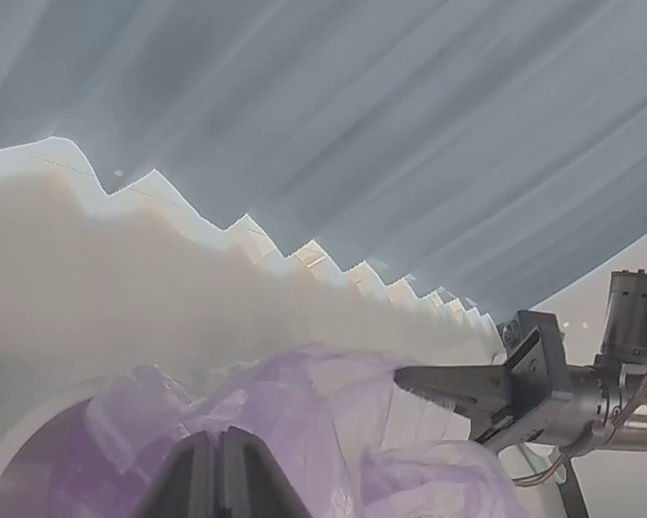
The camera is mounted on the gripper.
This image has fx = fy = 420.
Let me know the depth of pixel (153, 100). I need it in cm.
46.4 centimetres.
Let me know the depth of pixel (428, 323). I need it in cm.
137.9 centimetres.
Let me know the depth of pixel (443, 328). I need it in cm.
146.0 centimetres.
Let me know the depth of pixel (595, 176). I need it in cm.
101.3 centimetres.
Let me know the depth of pixel (215, 185). I need it in cm.
65.7 centimetres.
Let me know the depth of pixel (448, 185). I need it in cm.
87.0 centimetres.
